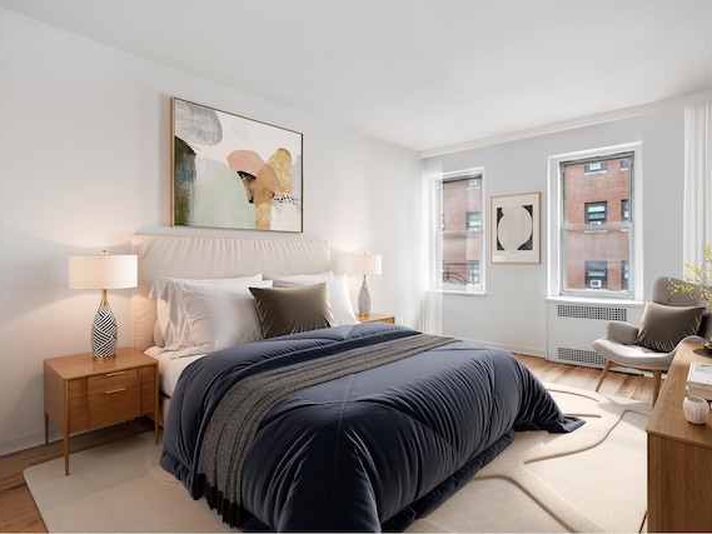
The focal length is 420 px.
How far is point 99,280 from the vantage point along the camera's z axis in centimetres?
246

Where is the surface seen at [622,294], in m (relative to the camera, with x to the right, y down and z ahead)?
(2.74, 0.28, 4.37)

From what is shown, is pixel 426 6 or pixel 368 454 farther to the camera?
pixel 426 6

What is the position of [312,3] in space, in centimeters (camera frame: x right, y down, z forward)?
(-25, -150, 241)

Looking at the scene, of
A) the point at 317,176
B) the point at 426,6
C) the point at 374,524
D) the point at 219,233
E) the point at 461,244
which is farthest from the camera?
the point at 461,244

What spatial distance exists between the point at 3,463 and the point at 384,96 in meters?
3.73

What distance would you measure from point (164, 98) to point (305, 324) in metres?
2.01

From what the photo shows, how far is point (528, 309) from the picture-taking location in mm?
4860

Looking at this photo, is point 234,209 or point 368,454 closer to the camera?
point 368,454

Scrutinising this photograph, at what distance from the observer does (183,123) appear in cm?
323

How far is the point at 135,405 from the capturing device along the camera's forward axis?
2526 mm

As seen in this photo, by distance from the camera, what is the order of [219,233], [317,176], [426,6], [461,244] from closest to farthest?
1. [426,6]
2. [219,233]
3. [317,176]
4. [461,244]

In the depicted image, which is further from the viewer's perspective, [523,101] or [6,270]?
[523,101]

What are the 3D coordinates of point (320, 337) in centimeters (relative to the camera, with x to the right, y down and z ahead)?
(-22, 44, 268)

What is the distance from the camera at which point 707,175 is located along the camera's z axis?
3.65 metres

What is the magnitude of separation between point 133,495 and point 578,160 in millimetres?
4898

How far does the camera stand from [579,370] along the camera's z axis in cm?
431

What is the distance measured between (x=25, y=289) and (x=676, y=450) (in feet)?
10.7

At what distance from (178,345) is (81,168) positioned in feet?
4.37

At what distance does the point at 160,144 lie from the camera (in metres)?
3.16

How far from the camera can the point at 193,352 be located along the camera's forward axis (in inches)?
106

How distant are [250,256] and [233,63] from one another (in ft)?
4.94

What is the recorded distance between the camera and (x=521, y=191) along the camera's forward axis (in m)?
4.89
